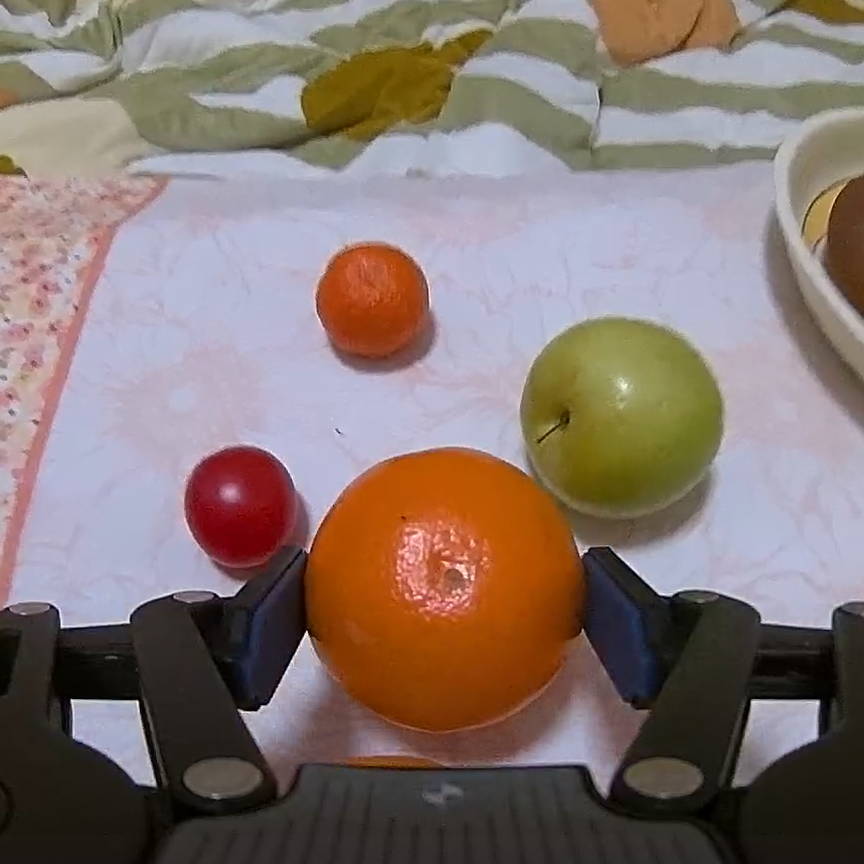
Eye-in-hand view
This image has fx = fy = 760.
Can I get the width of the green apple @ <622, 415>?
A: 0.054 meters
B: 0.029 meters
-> A
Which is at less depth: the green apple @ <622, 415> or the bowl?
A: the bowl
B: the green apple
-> B
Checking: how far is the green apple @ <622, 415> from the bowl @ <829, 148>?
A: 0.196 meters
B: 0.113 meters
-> A
